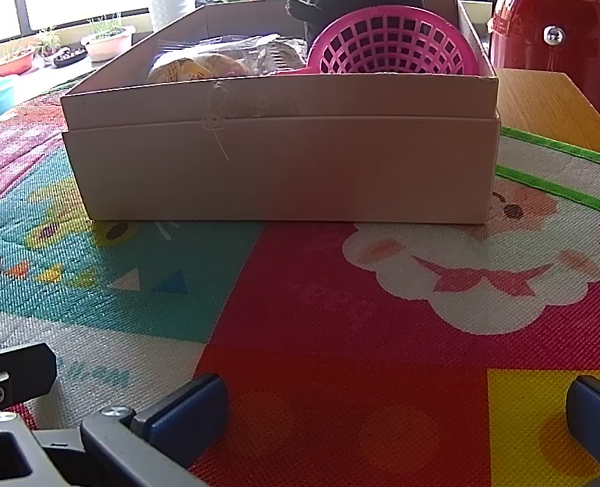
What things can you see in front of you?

I can see an open box, a pink plastic basket, something in clear plastic wrapping, a colourful mat, some potted plants and a shiny red object.

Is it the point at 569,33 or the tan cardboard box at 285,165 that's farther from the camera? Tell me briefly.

the point at 569,33

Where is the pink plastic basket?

The pink plastic basket is in the open box.

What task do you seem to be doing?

Possibly picking items from a box, or putting them in

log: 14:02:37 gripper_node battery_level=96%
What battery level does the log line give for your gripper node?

The log line gives a battery level of 96%.

